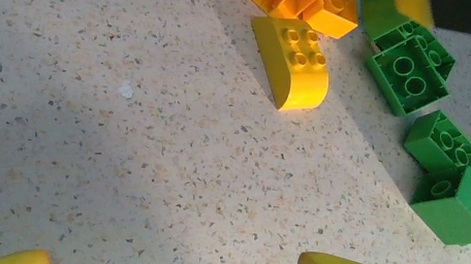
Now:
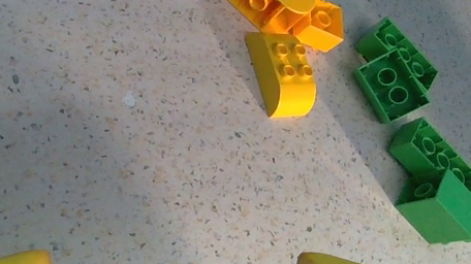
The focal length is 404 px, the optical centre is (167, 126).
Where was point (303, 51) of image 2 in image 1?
[315, 37]
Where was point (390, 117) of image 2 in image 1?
[406, 109]
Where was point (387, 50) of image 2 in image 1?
[404, 37]
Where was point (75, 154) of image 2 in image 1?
[66, 151]
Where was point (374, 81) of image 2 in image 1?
[389, 71]
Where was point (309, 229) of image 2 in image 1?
[320, 231]
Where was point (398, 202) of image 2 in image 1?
[413, 201]
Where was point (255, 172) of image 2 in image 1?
[263, 170]
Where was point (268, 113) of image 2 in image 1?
[276, 105]
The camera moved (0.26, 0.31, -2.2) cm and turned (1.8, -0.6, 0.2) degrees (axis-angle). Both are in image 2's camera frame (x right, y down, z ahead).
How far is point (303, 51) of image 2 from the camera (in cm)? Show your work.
Same point in image 1: (315, 37)
Lens distortion: small
Corrected for the turn = (315, 37) rotated by (-1.8, 0.6, -0.2) degrees = (319, 49)
Shift in x = 319 - 303 = 16 px
Pixels from centre = 319 - 167 = 152 px
Depth = (focal length * move right - pixels from centre * move ahead) / shift = (404 * 0.26 - 152 * (-2.2)) / 16 = (105.04 - (-334.4)) / 16 = 439.44 / 16 = 27.5 cm
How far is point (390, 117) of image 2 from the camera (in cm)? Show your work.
Same point in image 1: (406, 109)
Lens distortion: small
Corrected for the turn = (406, 109) rotated by (-1.8, 0.6, -0.2) degrees = (411, 121)
Shift in x = 411 - 390 = 21 px
Pixels from centre = 411 - 167 = 244 px
Depth = (focal length * move right - pixels from centre * move ahead) / shift = (404 * 0.26 - 244 * (-2.2)) / 21 = (105.04 - (-536.8)) / 21 = 641.84 / 21 = 30.6 cm
